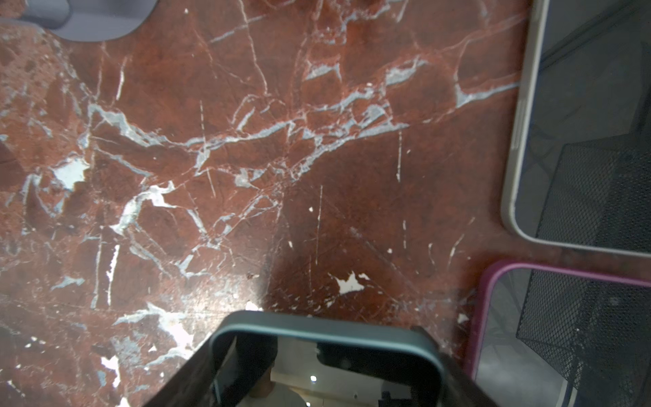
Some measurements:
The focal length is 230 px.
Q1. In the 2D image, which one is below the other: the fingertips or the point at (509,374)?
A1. The point at (509,374).

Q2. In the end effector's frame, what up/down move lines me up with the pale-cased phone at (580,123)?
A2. 74 millimetres up.

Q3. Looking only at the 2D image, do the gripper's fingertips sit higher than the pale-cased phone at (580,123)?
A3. No.

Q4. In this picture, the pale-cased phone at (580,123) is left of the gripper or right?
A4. Right.

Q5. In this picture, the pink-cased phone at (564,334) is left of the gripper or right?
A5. Right.

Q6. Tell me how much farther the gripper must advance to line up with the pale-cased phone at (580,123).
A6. 28 millimetres.

